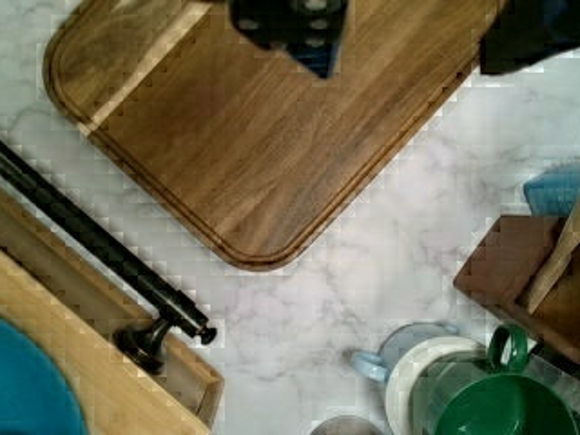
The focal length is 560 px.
Need the closer of the handle at pixel (60,212) and the spot at (579,127) to the camera. Answer 'not visible' if you can't see it. The handle at pixel (60,212)
Locate a wooden utensil box and estimate the distance from the camera (centimeters). Answer 'not visible' if you can't see it. (564,281), 51.8 cm
Distance of the spot at (338,269) from the lens in centimeters? 55.4 cm
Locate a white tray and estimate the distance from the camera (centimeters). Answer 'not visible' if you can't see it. not visible
What is the Euclidean distance between the brown tray at pixel (269,136) and the spot at (164,35) in centimeters? Answer 'not visible' if you can't see it. 13.8 cm
